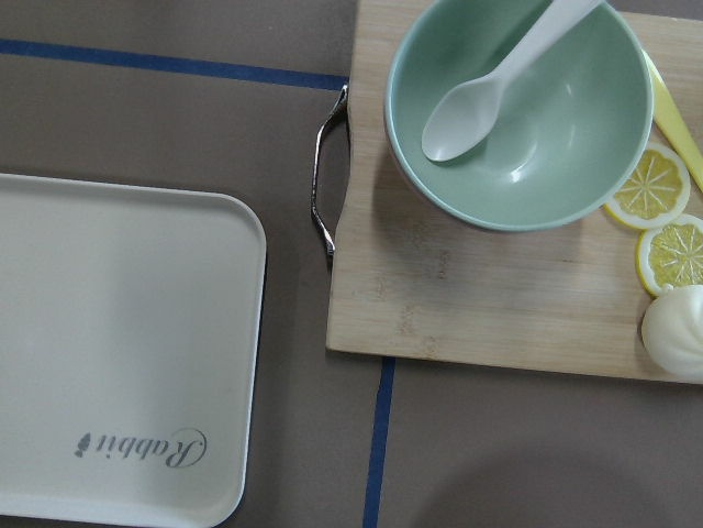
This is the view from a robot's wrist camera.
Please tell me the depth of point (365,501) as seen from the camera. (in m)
0.340 metres
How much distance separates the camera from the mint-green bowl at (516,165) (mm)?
316 millimetres
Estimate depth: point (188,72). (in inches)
13.4 inches
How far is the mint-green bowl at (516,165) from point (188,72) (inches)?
8.8 inches
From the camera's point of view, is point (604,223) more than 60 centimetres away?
No
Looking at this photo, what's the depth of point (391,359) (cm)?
34.0 centimetres
